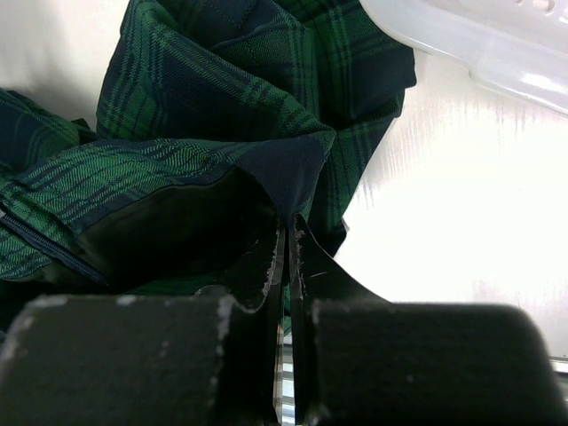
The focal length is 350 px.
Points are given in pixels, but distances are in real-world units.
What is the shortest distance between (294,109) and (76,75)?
27.2 cm

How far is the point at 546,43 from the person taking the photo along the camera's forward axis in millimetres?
126

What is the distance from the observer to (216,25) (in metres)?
0.204

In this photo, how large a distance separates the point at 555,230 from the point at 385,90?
151 mm

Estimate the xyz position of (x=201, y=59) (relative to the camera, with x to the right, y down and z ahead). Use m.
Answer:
(-0.046, -0.064, 0.186)

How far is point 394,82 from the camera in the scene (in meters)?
0.201

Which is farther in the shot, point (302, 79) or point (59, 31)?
point (59, 31)

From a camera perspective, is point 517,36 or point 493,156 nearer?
point 517,36

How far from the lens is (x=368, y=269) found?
27.2 centimetres

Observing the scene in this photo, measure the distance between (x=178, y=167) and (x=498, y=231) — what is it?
216 millimetres

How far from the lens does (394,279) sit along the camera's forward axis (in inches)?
10.48

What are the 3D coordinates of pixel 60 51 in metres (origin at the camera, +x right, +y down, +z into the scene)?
(-0.226, -0.124, 0.344)

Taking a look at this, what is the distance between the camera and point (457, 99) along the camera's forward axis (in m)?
0.230

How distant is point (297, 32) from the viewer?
188 millimetres

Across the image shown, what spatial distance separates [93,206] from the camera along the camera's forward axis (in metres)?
0.184

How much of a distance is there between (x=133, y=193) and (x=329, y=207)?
11.9 centimetres

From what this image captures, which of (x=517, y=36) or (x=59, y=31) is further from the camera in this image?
(x=59, y=31)

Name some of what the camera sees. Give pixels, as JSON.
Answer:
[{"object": "skirt", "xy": [222, 106]}]
